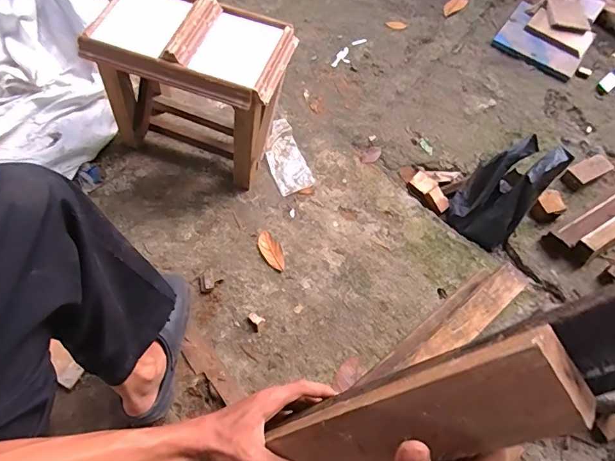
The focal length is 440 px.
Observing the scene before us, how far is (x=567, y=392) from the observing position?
10.82 inches

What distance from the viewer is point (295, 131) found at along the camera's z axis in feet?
3.856

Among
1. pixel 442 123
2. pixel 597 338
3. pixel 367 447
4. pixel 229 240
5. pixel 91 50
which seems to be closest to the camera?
pixel 597 338

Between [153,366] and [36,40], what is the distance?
0.950m

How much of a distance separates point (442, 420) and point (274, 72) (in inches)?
26.73

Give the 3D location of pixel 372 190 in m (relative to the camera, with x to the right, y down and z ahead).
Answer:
(0.154, -0.097, 1.102)

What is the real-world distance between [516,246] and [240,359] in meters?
0.694

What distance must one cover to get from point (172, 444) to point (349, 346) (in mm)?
521

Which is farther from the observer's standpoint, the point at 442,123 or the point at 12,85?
the point at 442,123

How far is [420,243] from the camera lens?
1039 millimetres

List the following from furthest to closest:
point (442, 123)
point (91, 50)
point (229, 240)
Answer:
1. point (442, 123)
2. point (229, 240)
3. point (91, 50)

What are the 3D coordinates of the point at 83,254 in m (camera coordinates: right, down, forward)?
(-0.245, 0.027, 0.463)

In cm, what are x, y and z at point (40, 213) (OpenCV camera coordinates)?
(-25.8, -1.6, 40.6)

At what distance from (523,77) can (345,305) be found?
93.1 cm

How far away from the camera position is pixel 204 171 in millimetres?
1074

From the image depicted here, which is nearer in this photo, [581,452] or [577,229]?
[581,452]

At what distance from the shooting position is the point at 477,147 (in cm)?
122.1

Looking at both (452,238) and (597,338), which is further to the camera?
(452,238)

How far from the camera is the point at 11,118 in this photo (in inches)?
40.27

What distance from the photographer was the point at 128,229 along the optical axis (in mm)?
965

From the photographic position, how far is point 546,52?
1.387 m

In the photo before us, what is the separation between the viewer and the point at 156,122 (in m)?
1.076

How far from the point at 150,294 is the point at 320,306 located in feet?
1.273
